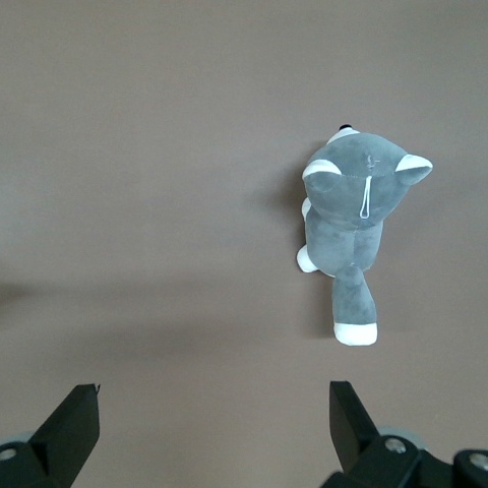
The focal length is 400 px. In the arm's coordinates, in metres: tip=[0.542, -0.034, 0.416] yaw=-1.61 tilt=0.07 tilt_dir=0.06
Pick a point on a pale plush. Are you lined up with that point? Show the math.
Pale plush: pixel (361, 175)
Going straight down, the gripper lands at: (232, 271)
Gap right in the picture ≈ 0.142 m
Gap up in the picture ≈ 0.121 m
Picture right, in the arm's axes = (cos(yaw), sin(yaw)) = (cos(-1.61), sin(-1.61)) = (-0.039, -0.999)
Picture up, in the arm's axes = (-sin(yaw), cos(yaw)) = (0.999, -0.039)
Move = gap right · picture right + gap up · picture up = 0.142 · (-0.039, -0.999) + 0.121 · (0.999, -0.039) = (0.115, -0.147) m
Target = tip + move = (0.542, -0.034) + (0.115, -0.147) = (0.657, -0.181) m
Distance to move = √(0.115² + (-0.147)²) = 0.187 m
Lined up (within 0.02 m)? 0.187 ≥ 0.02, so no
